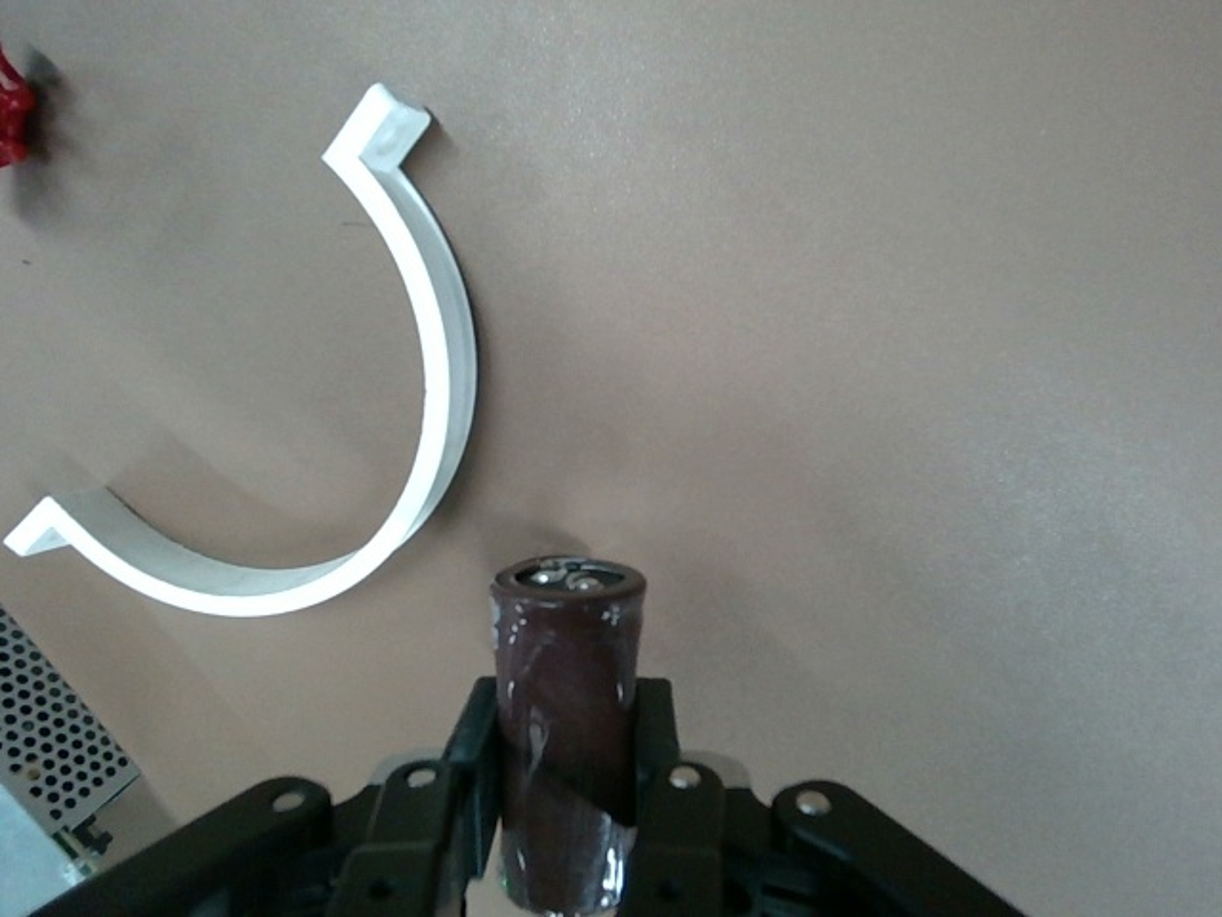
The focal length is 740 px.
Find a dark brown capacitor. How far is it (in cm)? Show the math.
Position in the image: (568, 640)
Endpoints: (505, 736), (632, 736)
Size in pixels = 632 - 505 = 127 px
Real size: about 2.4 cm
Depth = focal length * real size / size in pixels = 740 * 2.4 / 127 = 14.0 cm
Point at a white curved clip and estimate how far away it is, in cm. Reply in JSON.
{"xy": [449, 383], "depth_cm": 20.9}
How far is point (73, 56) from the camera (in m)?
0.226
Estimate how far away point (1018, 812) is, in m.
0.242
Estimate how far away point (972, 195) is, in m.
0.200
